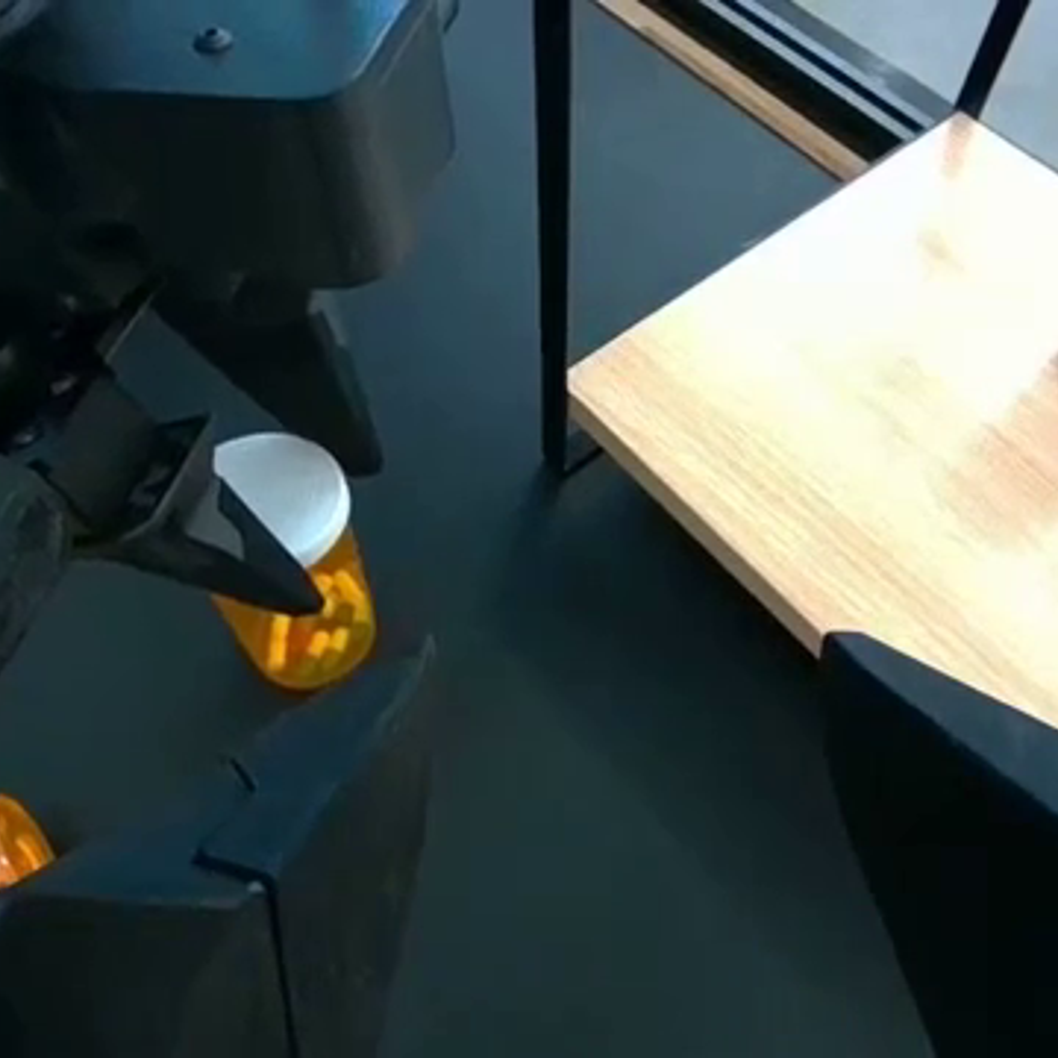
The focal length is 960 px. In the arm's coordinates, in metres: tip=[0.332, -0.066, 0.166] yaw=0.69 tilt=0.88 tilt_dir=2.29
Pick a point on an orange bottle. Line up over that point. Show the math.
Orange bottle: at (318, 639)
Where the gripper would land: (621, 911)
Gap right in the image ≈ -0.085 m
Gap up in the image ≈ 0.069 m
Image right, in the arm's axes = (cos(yaw), sin(yaw)) = (cos(0.69), sin(0.69)) = (0.771, 0.637)
Image up, in the arm's axes = (-sin(yaw), cos(yaw)) = (-0.637, 0.771)
Move = gap right × image right + gap up × image up = -0.085 × (0.771, 0.637) + 0.069 × (-0.637, 0.771) = (-0.109, -0.001) m
Target = tip + move = (0.332, -0.066) + (-0.109, -0.001) = (0.223, -0.067) m
Length of the move = √((-0.109)² + (-0.001)²) = 0.109 m
Lined up already (within 0.02 m)? 0.109 ≥ 0.02, so no
